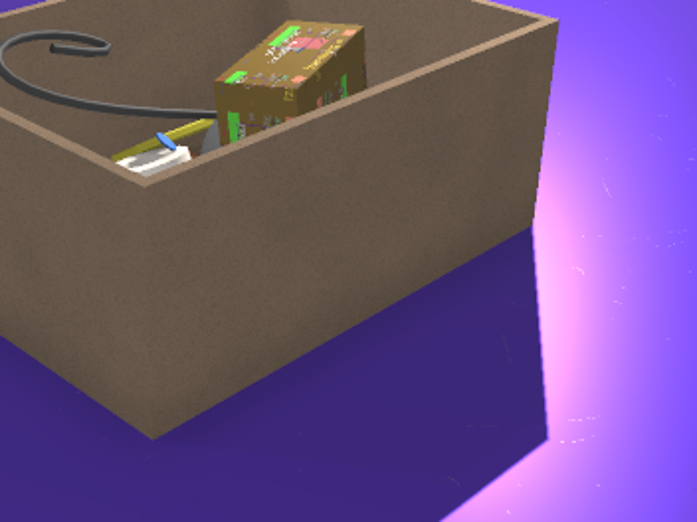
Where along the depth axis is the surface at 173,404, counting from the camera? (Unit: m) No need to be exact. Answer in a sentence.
From the look of it, the surface at 173,404 is 0.74 metres from the camera.
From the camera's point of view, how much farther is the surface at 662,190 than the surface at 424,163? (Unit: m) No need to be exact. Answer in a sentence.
The offset in depth of the surface at 662,190 relative to the surface at 424,163 is 0.22 metres.
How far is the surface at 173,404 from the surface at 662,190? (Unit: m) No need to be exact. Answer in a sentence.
The surface at 662,190 lies at a distance from the surface at 173,404 of about 0.51 metres.
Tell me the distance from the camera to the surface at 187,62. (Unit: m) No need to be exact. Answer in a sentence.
In camera coordinates, the surface at 187,62 has a depth of 1.06 metres.
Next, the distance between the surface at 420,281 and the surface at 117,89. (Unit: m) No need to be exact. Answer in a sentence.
The segment joining the surface at 420,281 and the surface at 117,89 has a length of 0.30 metres.
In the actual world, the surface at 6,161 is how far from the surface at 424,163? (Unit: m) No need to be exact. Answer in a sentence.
The surface at 6,161 and the surface at 424,163 sit about 0.28 metres from each other.
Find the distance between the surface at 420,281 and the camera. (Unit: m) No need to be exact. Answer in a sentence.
From the lens, the surface at 420,281 is about 0.91 metres away.
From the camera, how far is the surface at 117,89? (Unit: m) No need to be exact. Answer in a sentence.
From where the picture was taken, the surface at 117,89 is about 1.01 metres away.
